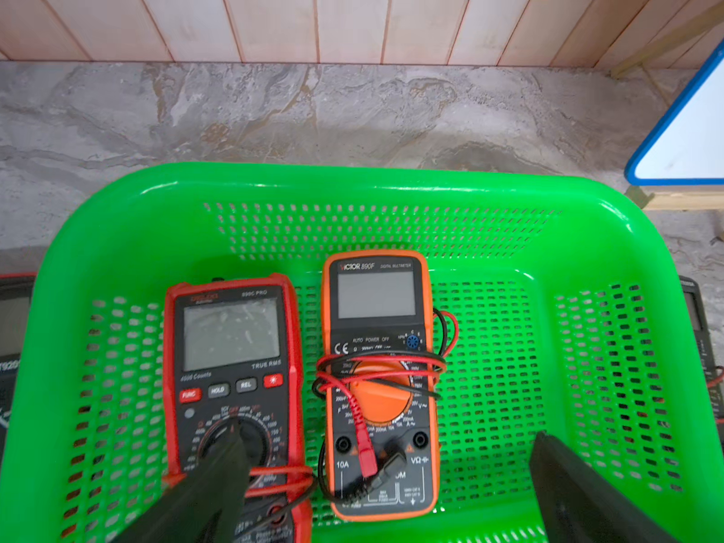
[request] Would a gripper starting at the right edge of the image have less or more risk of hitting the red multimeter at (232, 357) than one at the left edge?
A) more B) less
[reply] B
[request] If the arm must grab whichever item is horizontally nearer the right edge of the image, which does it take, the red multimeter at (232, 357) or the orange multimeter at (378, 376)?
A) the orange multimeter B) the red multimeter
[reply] A
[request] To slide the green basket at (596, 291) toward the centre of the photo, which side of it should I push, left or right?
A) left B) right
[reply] B
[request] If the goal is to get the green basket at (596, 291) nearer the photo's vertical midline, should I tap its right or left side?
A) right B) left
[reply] A
